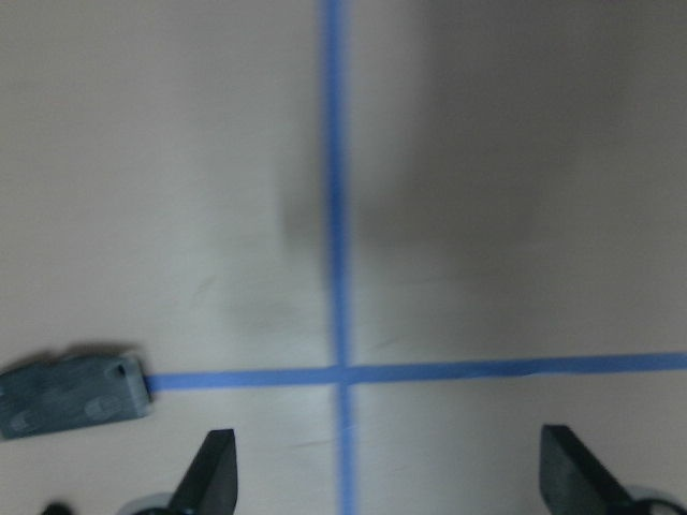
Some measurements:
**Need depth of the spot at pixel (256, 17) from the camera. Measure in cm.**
About 22.2 centimetres from the camera.

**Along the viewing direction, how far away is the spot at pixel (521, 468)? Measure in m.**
It's about 0.276 metres away.

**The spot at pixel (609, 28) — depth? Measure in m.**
0.220 metres.

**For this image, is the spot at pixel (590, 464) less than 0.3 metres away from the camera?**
Yes

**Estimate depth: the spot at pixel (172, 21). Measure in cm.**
It's roughly 22.3 centimetres from the lens.

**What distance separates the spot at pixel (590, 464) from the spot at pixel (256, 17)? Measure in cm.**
Somewhere around 21.2 centimetres.

